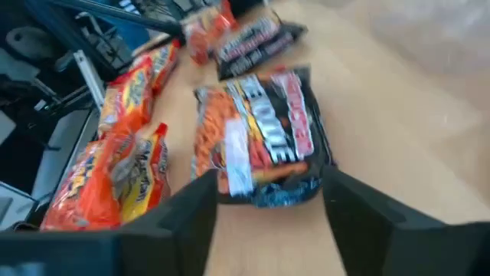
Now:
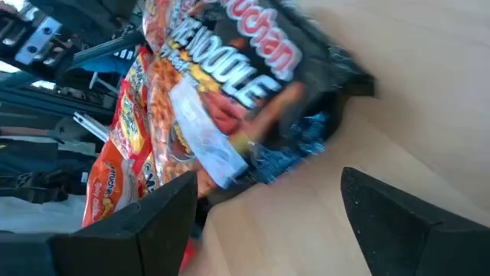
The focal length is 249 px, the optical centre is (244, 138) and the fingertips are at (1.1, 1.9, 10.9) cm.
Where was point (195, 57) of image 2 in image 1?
[253, 110]
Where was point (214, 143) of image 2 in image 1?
[242, 168]
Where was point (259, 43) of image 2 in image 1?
[297, 130]
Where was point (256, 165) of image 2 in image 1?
[257, 194]
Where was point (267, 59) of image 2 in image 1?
[295, 141]
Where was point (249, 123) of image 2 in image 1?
[269, 169]
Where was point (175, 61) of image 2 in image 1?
[238, 103]
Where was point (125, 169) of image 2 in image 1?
[136, 138]
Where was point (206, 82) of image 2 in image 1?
[255, 131]
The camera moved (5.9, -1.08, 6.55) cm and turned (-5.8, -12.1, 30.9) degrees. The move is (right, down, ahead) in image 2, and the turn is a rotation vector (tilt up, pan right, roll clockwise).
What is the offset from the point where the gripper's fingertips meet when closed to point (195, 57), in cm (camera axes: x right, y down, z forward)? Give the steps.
Same point in image 1: (253, 110)
Lens distortion: small
Without the rotation = (253, 110) rotated by (5.8, 12.1, -30.9) degrees = (281, 69)
Shift in x = 281 - 195 = 86 px
Pixels from centre = 281 - 244 = 37 px
Depth = (focal length * move right - pixels from centre * move ahead) / shift = (249 * 5.9 - 37 * 6.55) / 86 = (1469.1 - 242.35) / 86 = 1226.75 / 86 = 14.3 cm
Right of the camera = (x - centre x) * depth / focal length = (195 - 244) * 14.3 / 249 = -2.8 cm
Down from the camera = (y - centre y) * depth / focal length = (57 - 138) * 14.3 / 249 = -4.7 cm
From the fingertips = (right, down, depth) - fingertips = (-2.8, -4.7, 14.3) - (1.1, 1.9, 10.9) = (-3.9, -6.6, 3.4) cm
Would the fingertips close on that exact spot? no
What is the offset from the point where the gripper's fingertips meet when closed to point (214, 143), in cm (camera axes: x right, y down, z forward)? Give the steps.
Same point in image 1: (242, 168)
Lens distortion: small
Without the rotation = (242, 168) rotated by (5.8, 12.1, -30.9) degrees = (302, 127)
Shift in x = 302 - 214 = 88 px
Pixels from centre = 302 - 244 = 58 px
Depth = (focal length * move right - pixels from centre * move ahead) / shift = (249 * 5.9 - 58 * 6.55) / 88 = (1469.1 - 379.9) / 88 = 1089.2 / 88 = 12.4 cm
Right of the camera = (x - centre x) * depth / focal length = (214 - 244) * 12.4 / 249 = -1.5 cm
Down from the camera = (y - centre y) * depth / focal length = (143 - 138) * 12.4 / 249 = 0.2 cm
From the fingertips = (right, down, depth) - fingertips = (-1.5, 0.2, 12.4) - (1.1, 1.9, 10.9) = (-2.6, -1.7, 1.5) cm
Would the fingertips close on that exact spot? no
